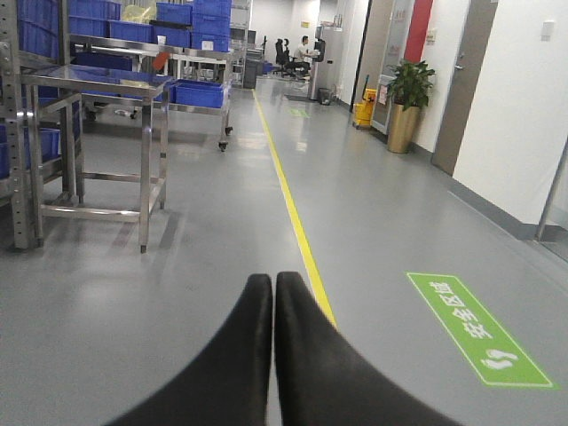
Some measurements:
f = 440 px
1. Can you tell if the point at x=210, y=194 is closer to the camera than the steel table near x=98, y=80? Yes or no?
no
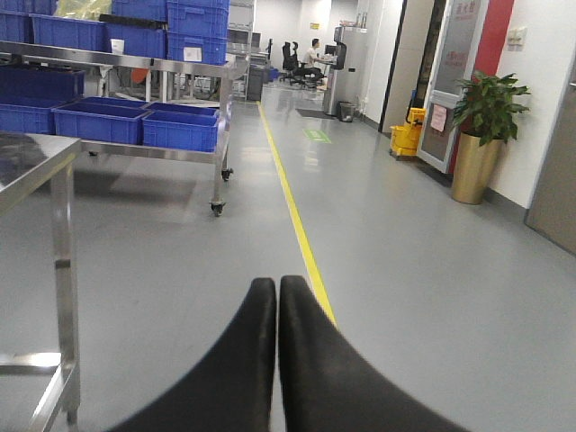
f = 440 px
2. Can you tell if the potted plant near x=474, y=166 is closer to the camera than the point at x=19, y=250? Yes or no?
no
